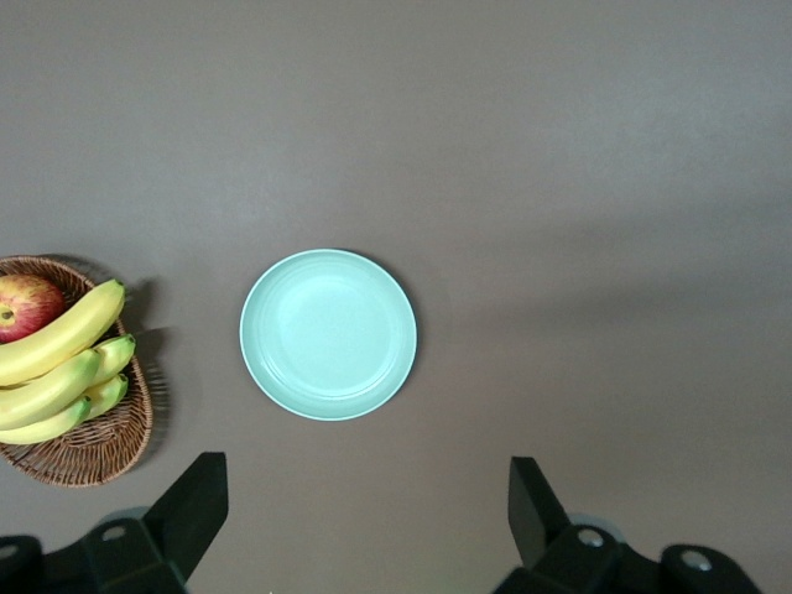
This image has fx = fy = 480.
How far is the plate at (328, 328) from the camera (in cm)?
54.0
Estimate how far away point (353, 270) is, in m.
0.54
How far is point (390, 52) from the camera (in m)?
0.50
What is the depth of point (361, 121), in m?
0.52
